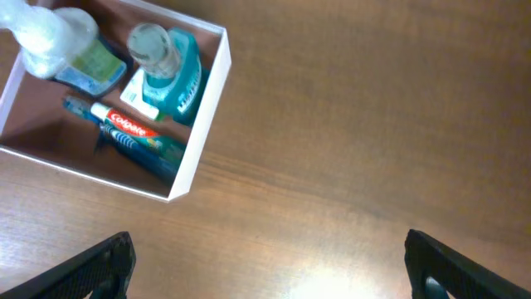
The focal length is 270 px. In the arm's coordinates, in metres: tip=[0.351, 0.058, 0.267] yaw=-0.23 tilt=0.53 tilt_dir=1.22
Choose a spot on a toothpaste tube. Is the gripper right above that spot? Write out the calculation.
Toothpaste tube: pixel (161, 144)
Spot straight below the gripper: (249, 192)
Error right in the image ≈ -0.119 m
Error up in the image ≈ 0.064 m
Image right, in the arm's axes = (cos(yaw), sin(yaw)) = (cos(-0.23), sin(-0.23)) = (0.974, -0.228)
Image up, in the arm's axes = (-sin(yaw), cos(yaw)) = (0.228, 0.974)
Move = error right · image right + error up · image up = -0.119 · (0.974, -0.228) + 0.064 · (0.228, 0.974) = (-0.101, 0.089) m
Goal = tip + move = (0.351, 0.058) + (-0.101, 0.089) = (0.250, 0.147) m
Length of the move = √((-0.101)² + 0.089²) = 0.135 m
Lined up (within 0.02 m)? 0.135 ≥ 0.02, so no
